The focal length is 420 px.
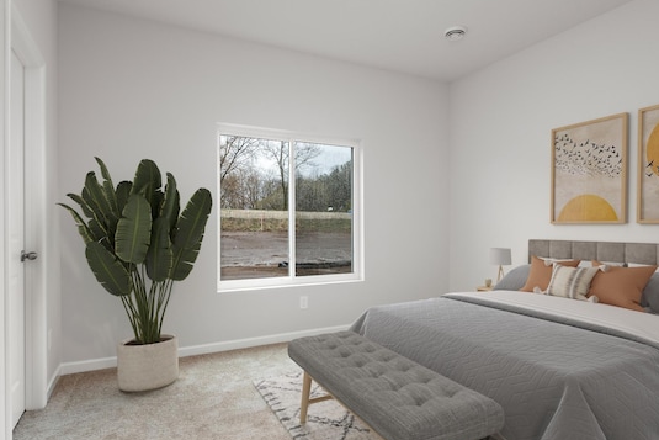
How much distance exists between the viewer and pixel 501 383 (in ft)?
5.63

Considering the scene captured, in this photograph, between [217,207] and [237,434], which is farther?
[217,207]

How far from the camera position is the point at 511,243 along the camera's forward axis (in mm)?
3981

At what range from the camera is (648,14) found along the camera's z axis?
9.65 ft

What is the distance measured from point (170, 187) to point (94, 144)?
872mm

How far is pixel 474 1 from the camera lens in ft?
10.0

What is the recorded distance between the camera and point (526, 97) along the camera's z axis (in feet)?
12.7

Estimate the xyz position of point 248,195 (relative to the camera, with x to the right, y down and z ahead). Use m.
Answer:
(-0.76, -0.23, 3.92)

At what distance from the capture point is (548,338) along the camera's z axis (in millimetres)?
1923

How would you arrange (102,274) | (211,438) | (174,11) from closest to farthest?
(211,438), (102,274), (174,11)

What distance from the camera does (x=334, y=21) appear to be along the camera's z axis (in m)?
3.39

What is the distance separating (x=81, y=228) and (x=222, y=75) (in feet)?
5.70

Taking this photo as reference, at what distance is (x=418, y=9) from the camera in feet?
10.4

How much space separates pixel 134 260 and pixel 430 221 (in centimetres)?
309

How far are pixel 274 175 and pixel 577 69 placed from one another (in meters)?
2.79

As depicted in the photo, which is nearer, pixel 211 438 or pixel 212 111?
pixel 211 438

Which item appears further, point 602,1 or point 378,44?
point 378,44

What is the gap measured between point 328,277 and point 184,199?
5.28 feet

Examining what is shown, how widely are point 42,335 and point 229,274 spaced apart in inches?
60.4

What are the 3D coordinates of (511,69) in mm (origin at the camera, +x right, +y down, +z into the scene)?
(1767, -1454, 4005)

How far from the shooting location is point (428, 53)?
398 cm

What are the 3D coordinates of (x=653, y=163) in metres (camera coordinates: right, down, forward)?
(2.30, -0.40, 2.90)

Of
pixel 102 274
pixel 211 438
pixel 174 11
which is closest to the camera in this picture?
pixel 211 438
